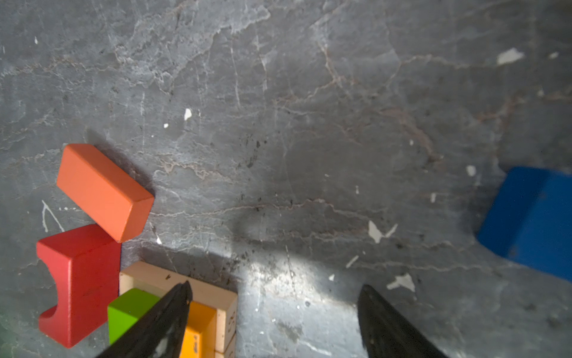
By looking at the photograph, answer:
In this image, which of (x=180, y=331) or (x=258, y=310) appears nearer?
(x=180, y=331)

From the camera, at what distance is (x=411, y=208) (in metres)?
0.09

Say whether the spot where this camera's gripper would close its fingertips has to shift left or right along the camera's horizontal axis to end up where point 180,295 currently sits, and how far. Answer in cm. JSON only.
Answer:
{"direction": "left", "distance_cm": 3.9}

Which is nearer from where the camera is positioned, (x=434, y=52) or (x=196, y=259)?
(x=434, y=52)

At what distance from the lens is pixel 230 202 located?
11.1cm

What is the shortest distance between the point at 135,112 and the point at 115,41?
41 mm

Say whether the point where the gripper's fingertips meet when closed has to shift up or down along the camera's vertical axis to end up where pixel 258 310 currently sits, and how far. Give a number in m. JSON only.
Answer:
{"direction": "down", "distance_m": 0.019}

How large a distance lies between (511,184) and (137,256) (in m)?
0.20

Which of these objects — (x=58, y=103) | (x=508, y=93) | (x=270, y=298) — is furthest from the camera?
(x=58, y=103)

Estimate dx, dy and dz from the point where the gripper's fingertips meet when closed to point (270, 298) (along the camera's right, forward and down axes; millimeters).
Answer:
(-1, 17, 12)

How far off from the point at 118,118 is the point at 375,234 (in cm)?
16.0

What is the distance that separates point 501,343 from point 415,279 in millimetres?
38

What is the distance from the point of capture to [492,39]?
72mm

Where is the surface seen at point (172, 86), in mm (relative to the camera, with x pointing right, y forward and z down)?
(-57, 112, -49)

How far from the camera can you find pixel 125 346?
6.1 centimetres

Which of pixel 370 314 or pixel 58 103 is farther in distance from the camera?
pixel 58 103

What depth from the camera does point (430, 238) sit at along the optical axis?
0.09 meters

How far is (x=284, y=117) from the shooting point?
0.317 ft

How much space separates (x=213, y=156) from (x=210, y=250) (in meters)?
0.05

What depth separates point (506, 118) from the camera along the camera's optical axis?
7.3 cm

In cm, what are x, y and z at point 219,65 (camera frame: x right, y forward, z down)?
(-2.8, 10.3, -5.5)

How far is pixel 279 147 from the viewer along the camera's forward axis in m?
0.10

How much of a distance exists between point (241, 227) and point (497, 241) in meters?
0.10

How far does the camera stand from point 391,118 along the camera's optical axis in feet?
0.28

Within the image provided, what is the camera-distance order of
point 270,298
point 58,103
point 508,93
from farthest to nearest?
point 58,103 → point 270,298 → point 508,93

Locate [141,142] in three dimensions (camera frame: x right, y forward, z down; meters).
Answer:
(-0.082, 0.123, -0.022)

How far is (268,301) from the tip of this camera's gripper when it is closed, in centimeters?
2.2
